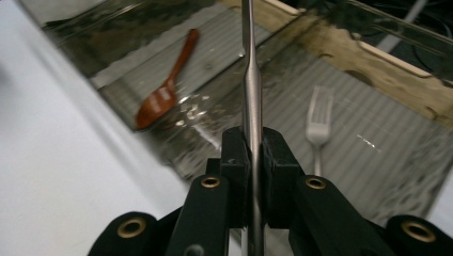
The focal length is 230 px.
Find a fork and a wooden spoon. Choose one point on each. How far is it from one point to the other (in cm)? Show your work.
Fork: pixel (318, 121), depth ≈ 25.6 cm
Wooden spoon: pixel (163, 93), depth ≈ 26.7 cm
Difference in the image plane ≈ 17.7 cm
Depth difference = 26.7 − 25.6 = 1.1 cm
Straight-line distance = √(difference in the image plane² + depth difference²) = √(17.7² + 1.1²) = 17.7 cm
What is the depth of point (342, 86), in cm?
28.1
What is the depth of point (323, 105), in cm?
26.8
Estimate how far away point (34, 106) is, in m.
0.290
